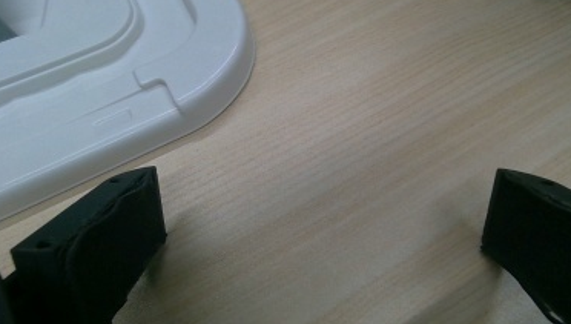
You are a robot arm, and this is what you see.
Do you think point (501, 261) or point (332, 115) is closer to the camera? Answer: point (501, 261)
does point (140, 69) sit further than 9 cm away from the lens
(yes/no) Answer: yes
Which is at less depth: point (495, 298) or point (318, 48)? Answer: point (495, 298)
